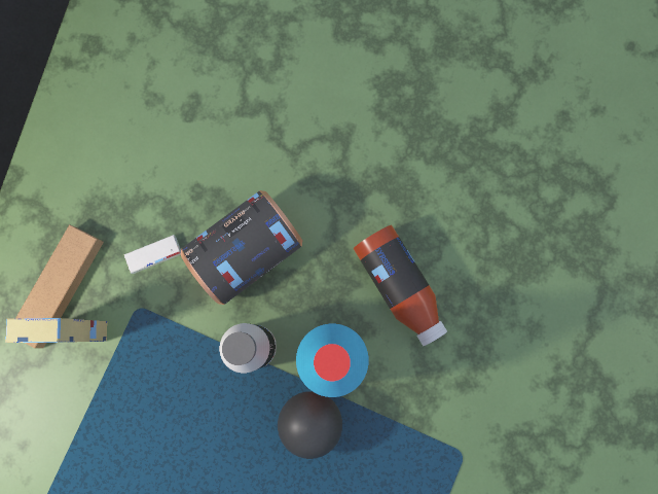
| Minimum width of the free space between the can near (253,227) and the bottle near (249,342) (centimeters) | 2.9 cm |
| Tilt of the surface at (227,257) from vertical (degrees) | 80 degrees |
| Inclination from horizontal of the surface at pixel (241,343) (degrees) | 0 degrees |
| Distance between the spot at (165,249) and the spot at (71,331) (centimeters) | 14.2 cm |
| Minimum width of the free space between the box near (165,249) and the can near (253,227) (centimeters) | 1.4 cm |
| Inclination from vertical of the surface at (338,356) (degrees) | 90 degrees |
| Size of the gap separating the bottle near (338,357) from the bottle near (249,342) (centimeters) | 2.9 cm |
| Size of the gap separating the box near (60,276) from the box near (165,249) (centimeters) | 3.0 cm |
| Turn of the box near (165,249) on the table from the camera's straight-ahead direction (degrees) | 72 degrees |
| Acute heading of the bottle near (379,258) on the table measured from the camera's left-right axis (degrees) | 59 degrees |
